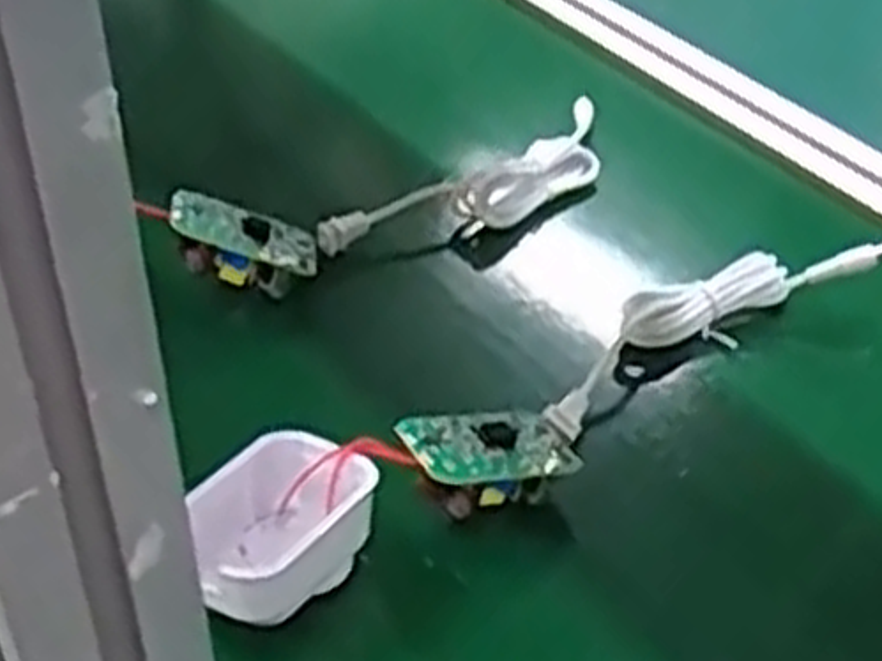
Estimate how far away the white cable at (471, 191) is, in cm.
63.5
